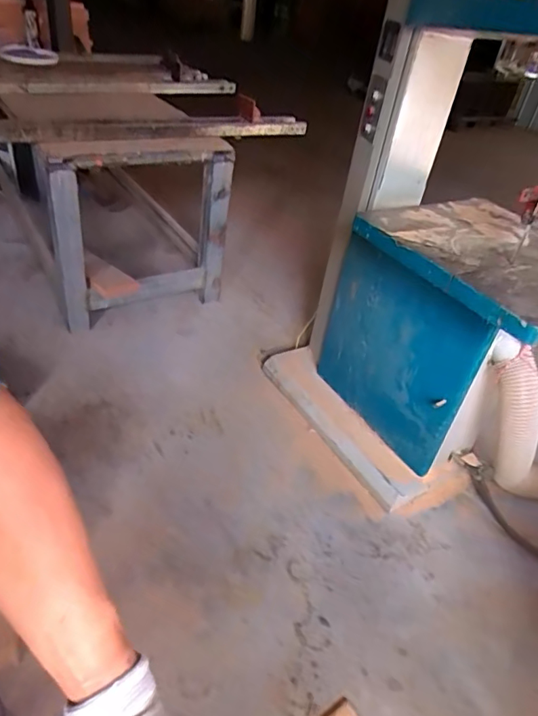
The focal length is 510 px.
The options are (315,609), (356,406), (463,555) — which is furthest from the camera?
(356,406)

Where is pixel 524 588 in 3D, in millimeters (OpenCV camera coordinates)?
(757, 683, 1507)

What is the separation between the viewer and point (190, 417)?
190.9 centimetres

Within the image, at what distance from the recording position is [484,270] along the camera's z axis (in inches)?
50.90

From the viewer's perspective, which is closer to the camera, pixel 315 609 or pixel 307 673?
pixel 307 673

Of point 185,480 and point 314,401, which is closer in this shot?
point 185,480

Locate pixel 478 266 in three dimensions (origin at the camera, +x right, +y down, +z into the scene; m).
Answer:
(0.540, -0.234, 1.326)

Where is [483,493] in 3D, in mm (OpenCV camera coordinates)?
(737, 466, 1755)

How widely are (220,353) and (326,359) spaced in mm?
550

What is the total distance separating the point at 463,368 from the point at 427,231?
403 mm

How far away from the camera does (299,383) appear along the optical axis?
2.051 m

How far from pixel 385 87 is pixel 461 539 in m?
1.478

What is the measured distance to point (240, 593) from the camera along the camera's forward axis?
4.488ft

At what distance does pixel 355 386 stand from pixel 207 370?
2.194 feet

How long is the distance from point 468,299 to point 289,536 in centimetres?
86.0

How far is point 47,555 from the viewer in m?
0.376

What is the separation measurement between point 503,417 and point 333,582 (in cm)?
70.1

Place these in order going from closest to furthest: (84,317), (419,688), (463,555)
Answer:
1. (419,688)
2. (463,555)
3. (84,317)

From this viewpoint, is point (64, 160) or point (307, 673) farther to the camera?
point (64, 160)

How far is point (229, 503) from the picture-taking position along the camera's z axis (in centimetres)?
162.3

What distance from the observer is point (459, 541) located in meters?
1.598

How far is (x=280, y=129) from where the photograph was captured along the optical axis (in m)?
2.619

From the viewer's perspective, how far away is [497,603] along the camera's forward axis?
56.91 inches
